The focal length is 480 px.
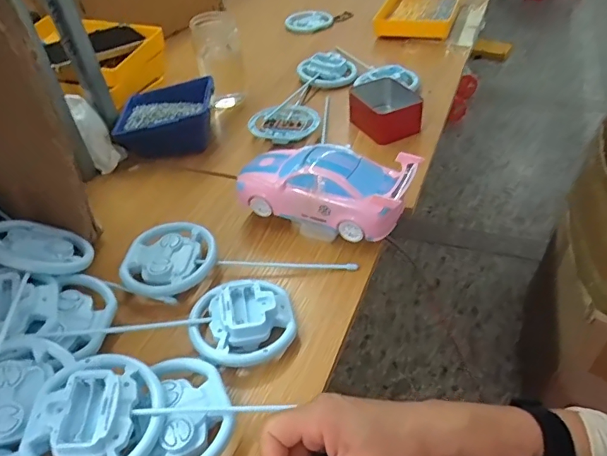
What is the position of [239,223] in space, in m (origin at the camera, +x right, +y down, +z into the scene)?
(-0.079, -0.005, 0.590)

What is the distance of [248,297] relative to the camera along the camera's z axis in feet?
1.525

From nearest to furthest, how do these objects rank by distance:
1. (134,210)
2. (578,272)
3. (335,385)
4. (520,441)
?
(520,441)
(134,210)
(578,272)
(335,385)

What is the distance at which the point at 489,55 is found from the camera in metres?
1.908

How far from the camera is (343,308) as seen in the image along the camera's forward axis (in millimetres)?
487

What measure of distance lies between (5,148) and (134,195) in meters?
0.176

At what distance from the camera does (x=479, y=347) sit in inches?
49.64

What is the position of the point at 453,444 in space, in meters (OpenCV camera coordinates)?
(0.094, 0.136, 0.299)

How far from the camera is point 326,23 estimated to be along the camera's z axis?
93.3 centimetres

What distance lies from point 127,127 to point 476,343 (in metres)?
1.023

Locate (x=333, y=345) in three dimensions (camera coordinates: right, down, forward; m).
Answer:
(0.029, 0.113, 0.460)

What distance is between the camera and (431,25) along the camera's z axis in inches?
32.02

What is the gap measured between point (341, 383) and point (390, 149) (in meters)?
0.699

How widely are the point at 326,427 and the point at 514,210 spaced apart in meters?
1.446

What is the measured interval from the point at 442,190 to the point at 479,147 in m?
0.291

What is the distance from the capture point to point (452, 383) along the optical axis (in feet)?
3.990

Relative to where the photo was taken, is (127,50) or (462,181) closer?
(127,50)

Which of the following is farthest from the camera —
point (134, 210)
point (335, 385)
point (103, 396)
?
point (335, 385)

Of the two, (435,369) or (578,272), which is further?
(435,369)

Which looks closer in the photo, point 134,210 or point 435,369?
point 134,210

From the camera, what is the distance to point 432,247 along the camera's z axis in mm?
1488

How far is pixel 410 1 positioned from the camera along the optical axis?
2.870ft

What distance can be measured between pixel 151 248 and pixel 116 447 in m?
0.222
